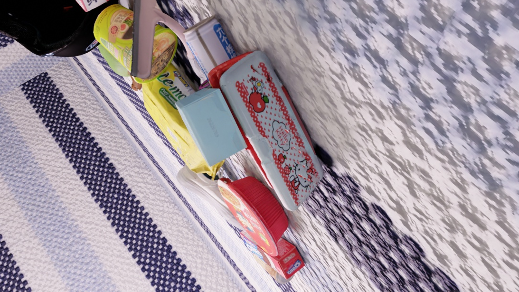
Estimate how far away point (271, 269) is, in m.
1.070
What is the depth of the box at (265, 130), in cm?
55.2
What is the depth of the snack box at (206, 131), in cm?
55.7
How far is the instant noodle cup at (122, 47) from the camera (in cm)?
78.4
